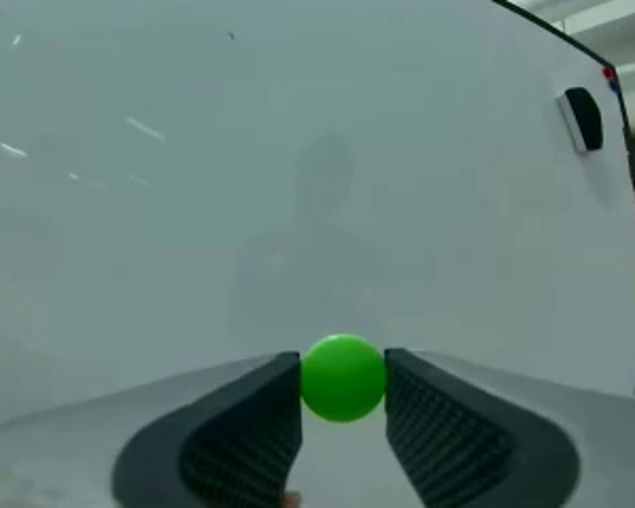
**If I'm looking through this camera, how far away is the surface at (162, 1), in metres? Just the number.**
0.298

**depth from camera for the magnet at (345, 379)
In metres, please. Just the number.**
0.113

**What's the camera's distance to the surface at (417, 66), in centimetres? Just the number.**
36.9

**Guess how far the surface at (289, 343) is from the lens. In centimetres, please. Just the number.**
32.1

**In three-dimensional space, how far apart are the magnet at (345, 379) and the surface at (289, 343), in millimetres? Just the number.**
216

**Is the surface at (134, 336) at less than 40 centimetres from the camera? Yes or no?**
Yes.

